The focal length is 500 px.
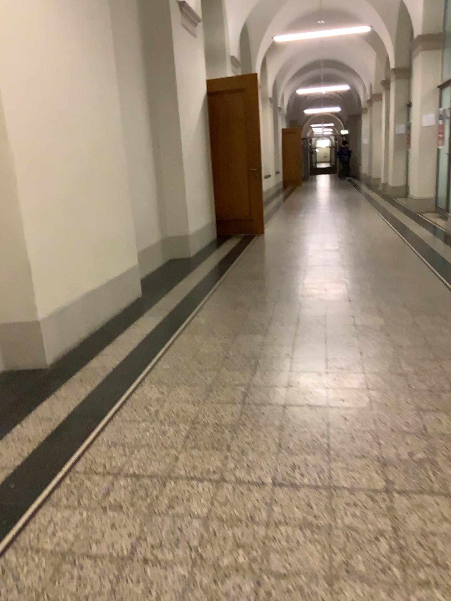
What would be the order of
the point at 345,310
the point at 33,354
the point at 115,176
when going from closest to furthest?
1. the point at 33,354
2. the point at 345,310
3. the point at 115,176

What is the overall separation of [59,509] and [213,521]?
1.84 ft

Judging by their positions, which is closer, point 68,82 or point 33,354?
point 33,354

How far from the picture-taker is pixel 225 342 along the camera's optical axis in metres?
3.32

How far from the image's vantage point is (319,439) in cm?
210

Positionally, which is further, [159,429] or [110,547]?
[159,429]

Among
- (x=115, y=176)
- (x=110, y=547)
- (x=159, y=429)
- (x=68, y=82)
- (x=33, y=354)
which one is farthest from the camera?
(x=115, y=176)

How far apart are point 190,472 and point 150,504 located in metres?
0.23

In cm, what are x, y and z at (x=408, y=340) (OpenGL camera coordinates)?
(116, -29, -312)

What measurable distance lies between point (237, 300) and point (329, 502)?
8.58ft

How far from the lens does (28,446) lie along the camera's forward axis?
2172 mm

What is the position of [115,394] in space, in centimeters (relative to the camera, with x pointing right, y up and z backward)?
(-58, -53, -264)

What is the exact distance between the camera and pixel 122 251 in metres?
4.21

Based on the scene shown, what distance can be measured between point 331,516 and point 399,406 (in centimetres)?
86

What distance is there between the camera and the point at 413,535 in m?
1.53

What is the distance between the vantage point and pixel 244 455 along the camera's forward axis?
2012 mm

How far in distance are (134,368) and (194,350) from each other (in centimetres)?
44

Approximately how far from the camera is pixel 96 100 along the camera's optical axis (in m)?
3.70

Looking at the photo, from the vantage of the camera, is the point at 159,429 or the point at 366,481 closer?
the point at 366,481

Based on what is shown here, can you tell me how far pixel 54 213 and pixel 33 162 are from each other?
352mm

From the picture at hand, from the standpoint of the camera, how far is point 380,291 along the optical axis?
4195 millimetres

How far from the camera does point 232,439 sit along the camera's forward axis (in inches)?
84.1

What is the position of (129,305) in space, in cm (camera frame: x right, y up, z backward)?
(-82, -10, -430)
